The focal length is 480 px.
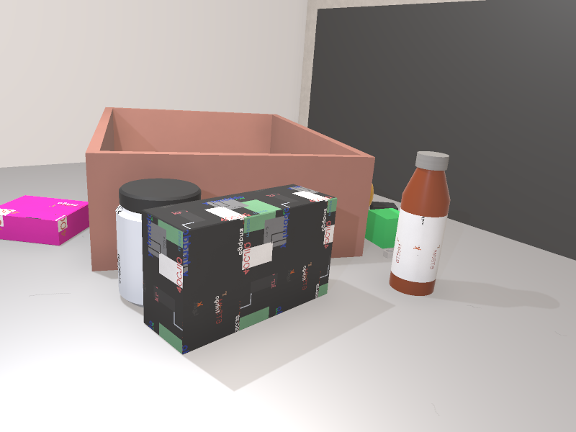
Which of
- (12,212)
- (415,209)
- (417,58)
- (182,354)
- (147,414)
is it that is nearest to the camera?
(147,414)

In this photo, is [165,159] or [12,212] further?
[12,212]

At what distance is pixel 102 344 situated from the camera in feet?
1.190

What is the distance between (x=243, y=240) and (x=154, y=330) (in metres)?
0.103

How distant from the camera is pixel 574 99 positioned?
76.7 centimetres

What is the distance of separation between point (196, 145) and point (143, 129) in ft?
0.310

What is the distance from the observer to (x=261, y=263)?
0.391m

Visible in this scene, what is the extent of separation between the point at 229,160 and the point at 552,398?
1.125 ft

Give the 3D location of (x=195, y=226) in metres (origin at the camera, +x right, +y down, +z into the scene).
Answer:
(-0.065, 0.007, 0.337)

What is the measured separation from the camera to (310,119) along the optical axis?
1.265 metres

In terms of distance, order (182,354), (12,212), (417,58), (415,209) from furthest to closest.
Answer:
(417,58)
(12,212)
(415,209)
(182,354)

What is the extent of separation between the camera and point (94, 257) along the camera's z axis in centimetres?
47.6

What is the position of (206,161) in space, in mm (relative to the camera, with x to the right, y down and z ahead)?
(-82, -55, 480)

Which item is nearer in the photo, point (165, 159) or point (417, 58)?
point (165, 159)

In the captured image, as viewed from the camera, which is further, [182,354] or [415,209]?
[415,209]

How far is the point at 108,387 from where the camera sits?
0.317 metres

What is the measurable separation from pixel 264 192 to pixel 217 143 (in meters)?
0.457

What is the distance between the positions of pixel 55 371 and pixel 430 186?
0.346m

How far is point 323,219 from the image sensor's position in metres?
0.434

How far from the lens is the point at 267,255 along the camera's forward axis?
394 mm

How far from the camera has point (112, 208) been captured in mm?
467

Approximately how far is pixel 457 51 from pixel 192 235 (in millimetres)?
773

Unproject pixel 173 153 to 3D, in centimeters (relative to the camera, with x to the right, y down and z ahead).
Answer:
(-11.2, -6.1, 47.1)
